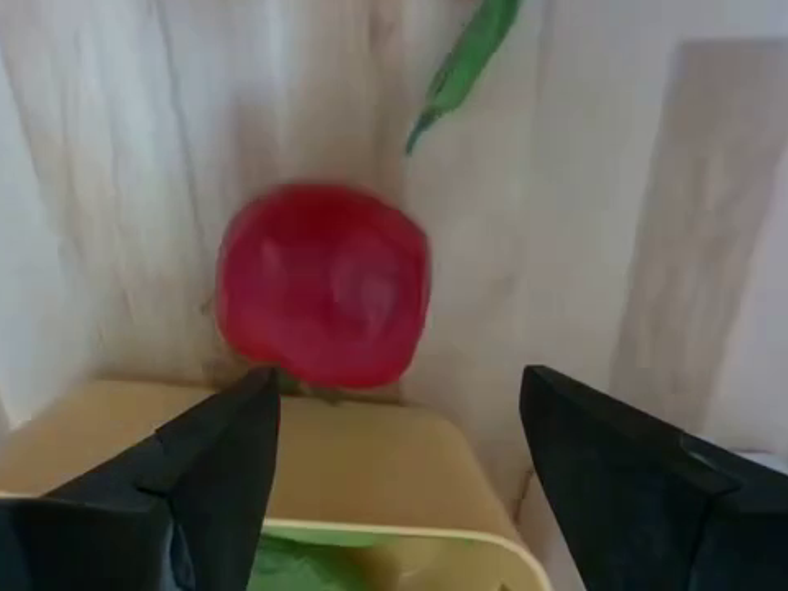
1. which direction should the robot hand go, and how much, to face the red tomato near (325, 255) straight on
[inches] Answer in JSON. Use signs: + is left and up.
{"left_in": 0.7, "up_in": 0.6}
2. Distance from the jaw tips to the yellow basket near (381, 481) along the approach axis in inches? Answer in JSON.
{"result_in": 1.8}
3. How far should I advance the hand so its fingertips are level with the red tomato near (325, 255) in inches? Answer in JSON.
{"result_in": 2.2}
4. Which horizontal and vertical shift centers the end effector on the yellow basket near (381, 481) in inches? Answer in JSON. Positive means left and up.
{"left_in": 0.0, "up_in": -2.3}
